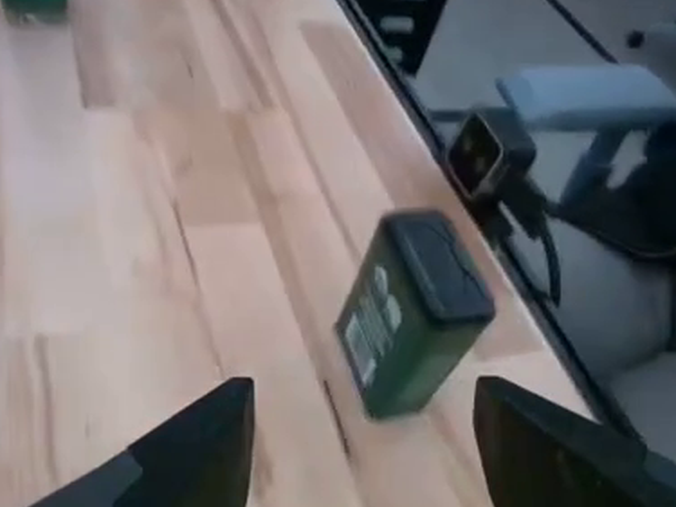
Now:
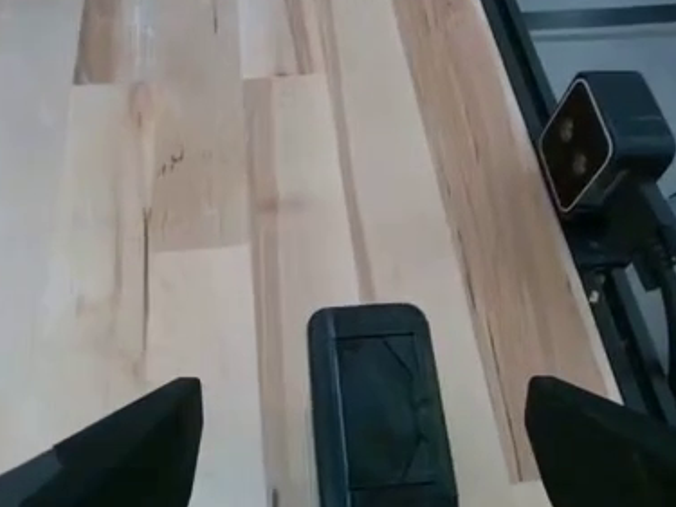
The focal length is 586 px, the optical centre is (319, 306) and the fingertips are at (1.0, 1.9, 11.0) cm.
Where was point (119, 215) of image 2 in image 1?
[151, 204]
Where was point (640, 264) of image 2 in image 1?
[526, 223]
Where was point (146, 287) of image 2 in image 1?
[188, 250]
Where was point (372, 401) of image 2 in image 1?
[435, 256]
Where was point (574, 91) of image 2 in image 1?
[471, 118]
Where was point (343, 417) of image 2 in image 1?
[423, 265]
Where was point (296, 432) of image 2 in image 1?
[328, 342]
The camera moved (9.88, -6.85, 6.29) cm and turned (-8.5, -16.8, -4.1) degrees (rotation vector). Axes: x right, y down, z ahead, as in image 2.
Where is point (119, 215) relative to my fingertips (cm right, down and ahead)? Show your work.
Match in image 1: (151, 204)
Lens distortion: small
With the camera's turn undone = (151, 204) rotated by (8.5, 16.8, 4.1) degrees = (335, 111)
Disparity in x = 335 − 119 = 216 px
Pixels from centre = 335 − 319 = 16 px
Depth = (focal length × move right − pixels from centre × move ahead) / disparity = (586 × 9.88 − 16 × 6.29) / 216 = (5789.68 − 100.64) / 216 = 5689.04 / 216 = 26.3 cm
Right of the camera = (x − centre x) × depth / focal length = (119 − 319) × 26.3 / 586 = -9.0 cm
Down from the camera = (y − centre y) × depth / focal length = (215 − 306) × 26.3 / 586 = -4.1 cm
Offset = (right, down, depth) − fingertips = (-9.0, -4.1, 26.3) − (1.0, 1.9, 11.0) = (-10.0, -6.0, 15.3) cm
Between the fingers? no
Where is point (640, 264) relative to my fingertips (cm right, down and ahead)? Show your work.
Match in image 1: (526, 223)
Lens distortion: small
With the camera's turn undone = (526, 223) rotated by (8.5, 16.8, 4.1) degrees = (772, 134)
Disparity in x = 772 − 640 = 132 px
Pixels from centre = 772 − 319 = 453 px
Depth = (focal length × move right − pixels from centre × move ahead) / disparity = (586 × 9.88 − 453 × 6.29) / 132 = (5789.68 − 2849.37) / 132 = 2940.31 / 132 = 22.3 cm
Right of the camera ≈ 12.4 cm
Down from the camera ≈ -1.6 cm
Offset = (right, down, depth) − fingertips = (12.4, -1.6, 22.3) − (1.0, 1.9, 11.0) = (11.4, -3.5, 11.3) cm
Between the fingers? no
